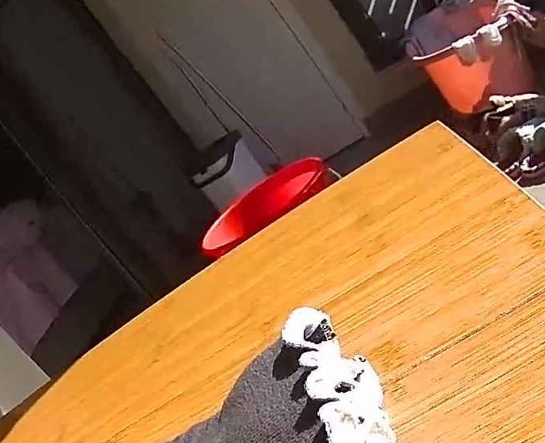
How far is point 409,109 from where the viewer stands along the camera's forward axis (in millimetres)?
2422

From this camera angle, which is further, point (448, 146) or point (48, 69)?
point (48, 69)

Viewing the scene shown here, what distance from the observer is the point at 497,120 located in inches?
66.57

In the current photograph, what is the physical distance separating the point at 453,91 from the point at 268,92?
86.6 cm

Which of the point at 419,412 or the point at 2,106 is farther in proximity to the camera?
the point at 2,106

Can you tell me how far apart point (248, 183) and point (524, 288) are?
79.20 inches

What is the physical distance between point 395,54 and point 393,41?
0.058 metres

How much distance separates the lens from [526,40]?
1.893 meters

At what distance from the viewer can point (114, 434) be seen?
35.6cm

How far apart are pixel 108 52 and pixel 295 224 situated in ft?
7.596

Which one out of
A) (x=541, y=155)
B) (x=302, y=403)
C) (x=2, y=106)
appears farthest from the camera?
(x=2, y=106)

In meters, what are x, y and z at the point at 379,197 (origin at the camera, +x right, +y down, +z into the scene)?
(0.071, -0.017, 0.405)

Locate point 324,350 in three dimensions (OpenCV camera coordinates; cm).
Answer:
(1.7, 4.2, 19.4)

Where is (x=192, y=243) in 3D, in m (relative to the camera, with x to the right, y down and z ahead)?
(-0.301, 0.078, 2.276)

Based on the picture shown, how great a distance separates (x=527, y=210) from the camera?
0.277 m

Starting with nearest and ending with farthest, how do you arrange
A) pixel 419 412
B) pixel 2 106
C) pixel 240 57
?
1. pixel 419 412
2. pixel 2 106
3. pixel 240 57

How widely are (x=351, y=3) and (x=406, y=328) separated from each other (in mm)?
2426

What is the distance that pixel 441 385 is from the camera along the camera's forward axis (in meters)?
0.212

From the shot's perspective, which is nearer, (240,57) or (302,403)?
(302,403)

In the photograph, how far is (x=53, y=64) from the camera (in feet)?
6.871

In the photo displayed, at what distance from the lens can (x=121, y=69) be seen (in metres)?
2.524

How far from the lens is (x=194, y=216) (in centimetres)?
238.5

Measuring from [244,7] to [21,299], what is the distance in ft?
4.787
